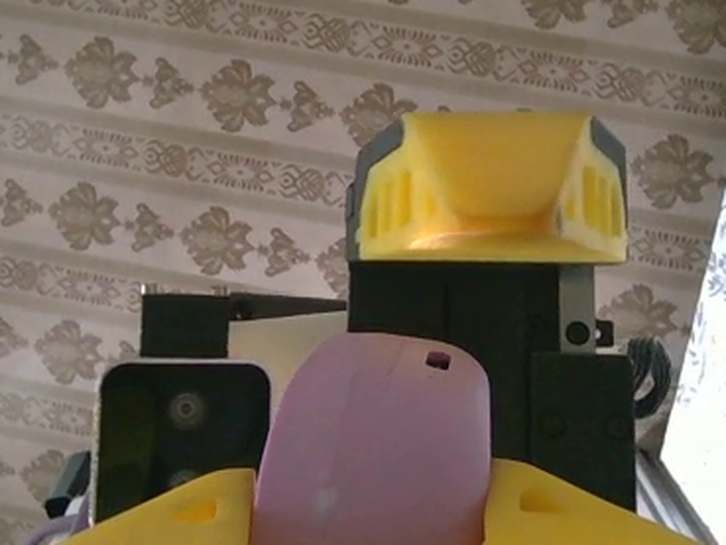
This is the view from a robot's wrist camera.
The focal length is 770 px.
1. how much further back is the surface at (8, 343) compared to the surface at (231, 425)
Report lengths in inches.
24 inches
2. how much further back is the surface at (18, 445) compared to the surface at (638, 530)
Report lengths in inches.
29 inches
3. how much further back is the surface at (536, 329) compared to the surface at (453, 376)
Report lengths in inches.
4 inches
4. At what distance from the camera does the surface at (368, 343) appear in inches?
4 inches
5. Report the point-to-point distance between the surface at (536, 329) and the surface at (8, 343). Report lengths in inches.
29 inches
